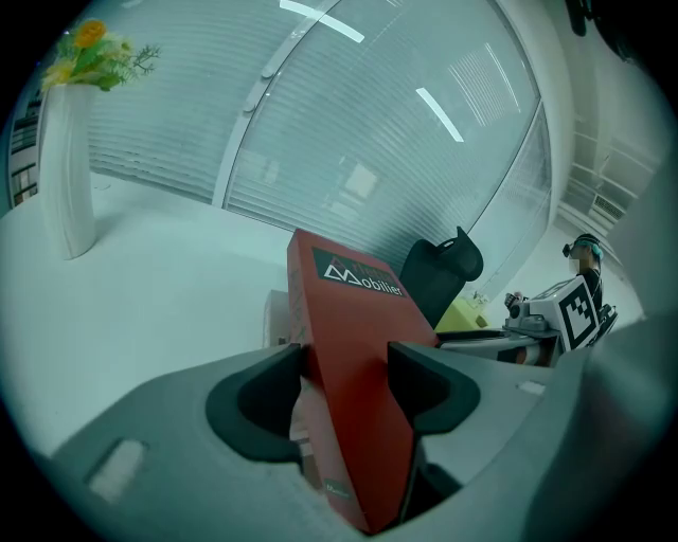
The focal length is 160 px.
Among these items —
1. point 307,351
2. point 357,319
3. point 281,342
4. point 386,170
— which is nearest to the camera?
point 307,351

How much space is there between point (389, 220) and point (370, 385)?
0.59 m

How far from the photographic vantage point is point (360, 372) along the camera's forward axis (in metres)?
0.09

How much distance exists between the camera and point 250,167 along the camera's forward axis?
1.180ft

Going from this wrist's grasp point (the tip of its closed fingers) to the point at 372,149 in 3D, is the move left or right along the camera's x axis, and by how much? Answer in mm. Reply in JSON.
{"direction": "right", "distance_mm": 90}

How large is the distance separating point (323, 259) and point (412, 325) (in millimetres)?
100

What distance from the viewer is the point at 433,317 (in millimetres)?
740

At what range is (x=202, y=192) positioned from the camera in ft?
1.13

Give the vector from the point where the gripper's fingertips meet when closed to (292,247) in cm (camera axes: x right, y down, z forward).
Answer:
(-5.0, -7.3, 2.8)

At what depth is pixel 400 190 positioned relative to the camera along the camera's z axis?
0.52m

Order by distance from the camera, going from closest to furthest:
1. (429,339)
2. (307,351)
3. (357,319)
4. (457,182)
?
1. (307,351)
2. (357,319)
3. (429,339)
4. (457,182)

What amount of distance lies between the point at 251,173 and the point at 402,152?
1.528 ft

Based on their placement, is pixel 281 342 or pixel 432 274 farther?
pixel 432 274

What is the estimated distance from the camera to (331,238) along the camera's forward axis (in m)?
0.57

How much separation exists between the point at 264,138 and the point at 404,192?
479 mm

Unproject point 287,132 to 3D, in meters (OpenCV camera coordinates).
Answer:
(-0.138, -0.360, 0.334)

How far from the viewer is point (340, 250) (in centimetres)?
15.5

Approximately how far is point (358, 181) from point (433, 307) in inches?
25.90

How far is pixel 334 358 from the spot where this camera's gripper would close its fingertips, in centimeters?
2.8

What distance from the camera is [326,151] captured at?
392 mm

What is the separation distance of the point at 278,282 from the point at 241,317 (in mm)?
103

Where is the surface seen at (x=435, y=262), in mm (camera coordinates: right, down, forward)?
(389, -28, 593)

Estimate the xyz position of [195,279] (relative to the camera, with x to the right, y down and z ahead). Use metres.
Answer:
(-0.219, 0.017, 0.193)

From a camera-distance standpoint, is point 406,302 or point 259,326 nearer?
point 406,302

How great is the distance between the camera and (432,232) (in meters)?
0.68

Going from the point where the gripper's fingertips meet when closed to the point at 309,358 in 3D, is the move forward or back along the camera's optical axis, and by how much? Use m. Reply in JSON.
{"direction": "back", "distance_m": 0.025}

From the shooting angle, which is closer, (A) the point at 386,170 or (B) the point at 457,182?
(A) the point at 386,170
